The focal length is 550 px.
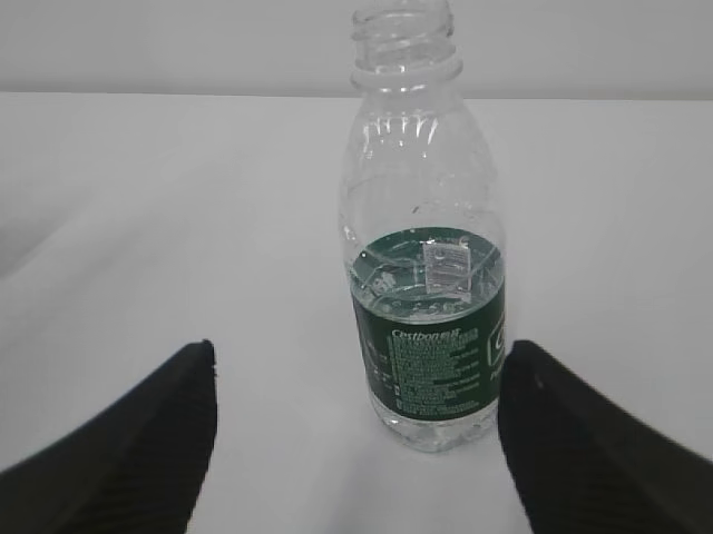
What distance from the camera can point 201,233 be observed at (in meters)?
0.393

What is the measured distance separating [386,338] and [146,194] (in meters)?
0.319

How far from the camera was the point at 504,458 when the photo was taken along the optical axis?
23.0 centimetres

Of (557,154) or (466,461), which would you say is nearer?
(466,461)

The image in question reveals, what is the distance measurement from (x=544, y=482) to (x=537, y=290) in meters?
0.220

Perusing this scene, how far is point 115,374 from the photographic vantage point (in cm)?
29.8

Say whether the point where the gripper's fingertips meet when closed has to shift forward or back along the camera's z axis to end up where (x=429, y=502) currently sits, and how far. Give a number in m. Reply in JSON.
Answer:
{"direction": "forward", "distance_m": 0.099}

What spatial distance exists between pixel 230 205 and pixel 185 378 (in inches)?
12.95

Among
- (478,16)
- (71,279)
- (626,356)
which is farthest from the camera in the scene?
(478,16)

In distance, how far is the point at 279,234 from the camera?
38.1 cm

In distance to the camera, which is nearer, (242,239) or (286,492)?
(286,492)

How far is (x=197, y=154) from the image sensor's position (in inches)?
19.42

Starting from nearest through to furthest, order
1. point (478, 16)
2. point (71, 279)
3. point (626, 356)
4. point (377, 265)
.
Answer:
1. point (377, 265)
2. point (626, 356)
3. point (71, 279)
4. point (478, 16)

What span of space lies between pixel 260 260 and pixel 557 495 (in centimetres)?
28.8

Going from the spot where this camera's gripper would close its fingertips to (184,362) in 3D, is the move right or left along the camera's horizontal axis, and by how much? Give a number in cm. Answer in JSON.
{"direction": "left", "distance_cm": 3.3}

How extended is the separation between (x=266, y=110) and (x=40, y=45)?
0.291 metres

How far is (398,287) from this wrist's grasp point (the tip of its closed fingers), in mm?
67

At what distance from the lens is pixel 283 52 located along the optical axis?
547 millimetres

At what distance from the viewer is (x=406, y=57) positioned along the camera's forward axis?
158 millimetres

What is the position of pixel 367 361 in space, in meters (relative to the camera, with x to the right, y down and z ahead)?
(0.003, 0.046, 0.221)

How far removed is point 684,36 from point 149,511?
19.83 inches

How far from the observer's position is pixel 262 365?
11.36 inches

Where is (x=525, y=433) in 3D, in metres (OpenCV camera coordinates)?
(0.031, 0.035, 0.104)

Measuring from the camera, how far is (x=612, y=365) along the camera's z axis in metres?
0.260

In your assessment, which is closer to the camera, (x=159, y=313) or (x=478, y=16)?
(x=159, y=313)

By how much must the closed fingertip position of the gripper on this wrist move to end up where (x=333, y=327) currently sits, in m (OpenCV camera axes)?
(-0.013, 0.020, 0.183)

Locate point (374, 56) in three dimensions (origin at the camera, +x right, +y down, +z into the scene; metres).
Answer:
(0.005, -0.055, 0.159)
